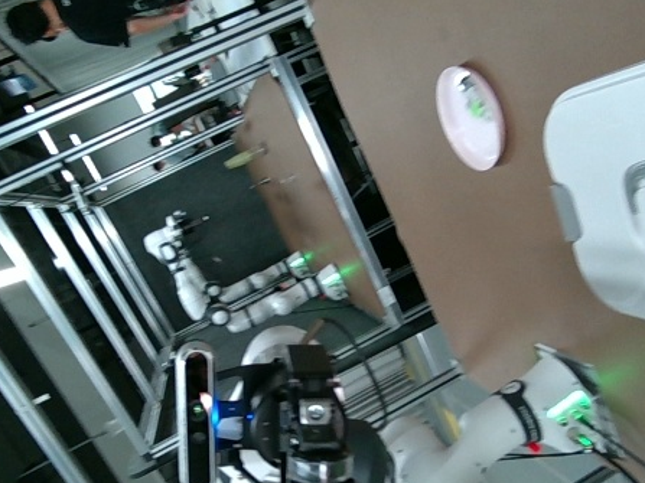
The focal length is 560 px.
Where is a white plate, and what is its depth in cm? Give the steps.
Pixel: (469, 108)
Edge pixels: (447, 70), (494, 164)
Apparent size = √((494 − 447)² + (164 − 70)²) = 105 px
Real size ≈ 17.9 cm
Distance from the camera = focal length × real size ÷ apparent size = 560 × 17.9 ÷ 105 = 95.5 cm
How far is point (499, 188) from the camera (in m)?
1.023
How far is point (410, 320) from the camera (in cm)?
241.0
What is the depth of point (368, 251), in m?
2.298
